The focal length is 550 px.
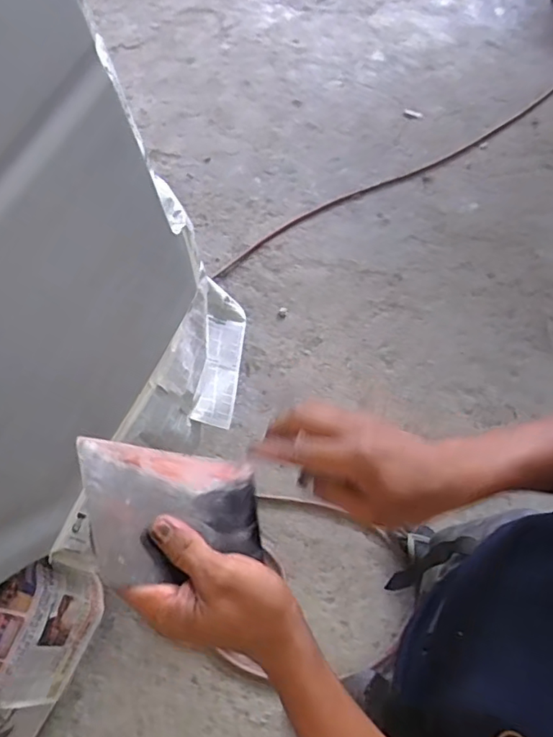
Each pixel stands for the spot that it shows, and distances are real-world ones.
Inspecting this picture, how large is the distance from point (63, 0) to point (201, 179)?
1429 millimetres

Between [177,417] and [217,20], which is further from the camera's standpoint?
[217,20]

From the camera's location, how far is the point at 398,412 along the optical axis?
1.64 m

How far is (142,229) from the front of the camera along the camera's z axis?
854mm

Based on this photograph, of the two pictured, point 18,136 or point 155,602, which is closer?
point 155,602

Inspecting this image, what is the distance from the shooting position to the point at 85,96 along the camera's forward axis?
0.67 meters

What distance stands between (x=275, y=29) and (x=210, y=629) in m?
2.65

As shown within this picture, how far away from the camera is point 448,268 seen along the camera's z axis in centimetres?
185.5

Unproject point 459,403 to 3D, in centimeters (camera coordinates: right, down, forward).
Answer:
(55.5, 10.6, 166.0)

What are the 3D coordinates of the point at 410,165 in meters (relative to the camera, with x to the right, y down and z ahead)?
(0.525, -0.797, 2.146)

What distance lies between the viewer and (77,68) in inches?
25.03

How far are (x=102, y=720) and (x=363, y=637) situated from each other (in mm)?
658

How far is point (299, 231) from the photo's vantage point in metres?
1.88

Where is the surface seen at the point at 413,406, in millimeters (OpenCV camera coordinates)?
(408, 113, 1629)

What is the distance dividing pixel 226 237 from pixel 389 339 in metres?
0.66

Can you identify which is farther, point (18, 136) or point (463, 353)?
point (463, 353)

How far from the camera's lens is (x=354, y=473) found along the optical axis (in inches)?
14.86

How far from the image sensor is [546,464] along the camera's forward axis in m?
0.41

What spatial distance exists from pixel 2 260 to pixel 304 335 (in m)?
1.05

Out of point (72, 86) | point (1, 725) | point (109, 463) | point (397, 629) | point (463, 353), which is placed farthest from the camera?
point (463, 353)

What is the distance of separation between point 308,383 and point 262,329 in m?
0.24

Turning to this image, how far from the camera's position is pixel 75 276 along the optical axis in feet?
2.81

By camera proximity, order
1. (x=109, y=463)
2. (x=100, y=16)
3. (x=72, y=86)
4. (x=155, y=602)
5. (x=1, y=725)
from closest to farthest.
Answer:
(x=155, y=602), (x=109, y=463), (x=72, y=86), (x=1, y=725), (x=100, y=16)
